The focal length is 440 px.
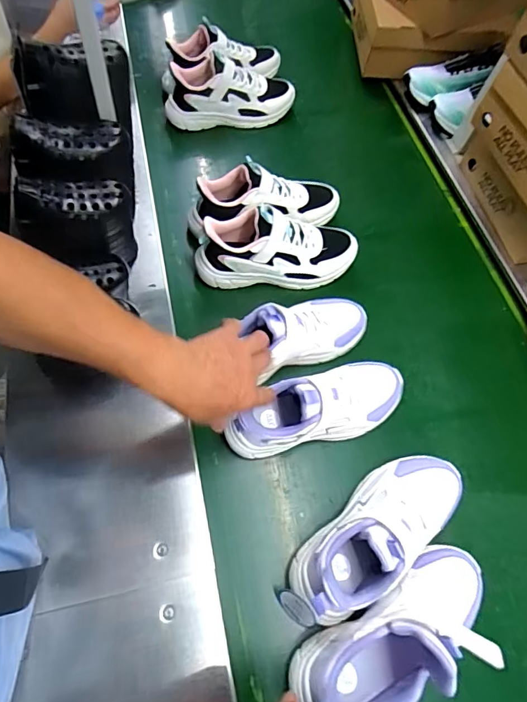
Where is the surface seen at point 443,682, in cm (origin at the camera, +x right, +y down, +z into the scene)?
(16.0, 29.4, 45.2)

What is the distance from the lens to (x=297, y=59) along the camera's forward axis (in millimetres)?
992

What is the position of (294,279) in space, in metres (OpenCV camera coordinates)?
(0.049, -0.119, 0.716)

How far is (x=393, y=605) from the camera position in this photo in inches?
20.36

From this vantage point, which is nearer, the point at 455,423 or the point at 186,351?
the point at 186,351

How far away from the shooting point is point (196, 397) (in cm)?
40.6

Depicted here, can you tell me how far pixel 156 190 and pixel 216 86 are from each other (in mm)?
229

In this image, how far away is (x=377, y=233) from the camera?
2.668ft

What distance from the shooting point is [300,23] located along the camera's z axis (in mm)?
1027

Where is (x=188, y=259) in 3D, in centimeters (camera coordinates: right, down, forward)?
(-12.8, -15.6, 72.7)

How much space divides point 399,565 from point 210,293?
0.445m

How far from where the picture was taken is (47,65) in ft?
1.766

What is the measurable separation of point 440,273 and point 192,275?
1.412 feet

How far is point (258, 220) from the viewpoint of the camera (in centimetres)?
63.1

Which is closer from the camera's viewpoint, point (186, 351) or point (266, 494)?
point (186, 351)

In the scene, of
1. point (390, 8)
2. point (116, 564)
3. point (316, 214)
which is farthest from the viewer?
point (390, 8)

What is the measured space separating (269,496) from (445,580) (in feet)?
0.715

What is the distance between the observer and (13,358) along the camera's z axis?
41.65 inches

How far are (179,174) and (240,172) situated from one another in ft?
0.612

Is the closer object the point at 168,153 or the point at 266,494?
the point at 266,494

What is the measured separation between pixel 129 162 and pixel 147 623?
1.880 ft

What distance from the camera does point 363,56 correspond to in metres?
0.876

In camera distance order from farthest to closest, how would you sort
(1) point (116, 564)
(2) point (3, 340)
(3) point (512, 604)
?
(3) point (512, 604), (1) point (116, 564), (2) point (3, 340)
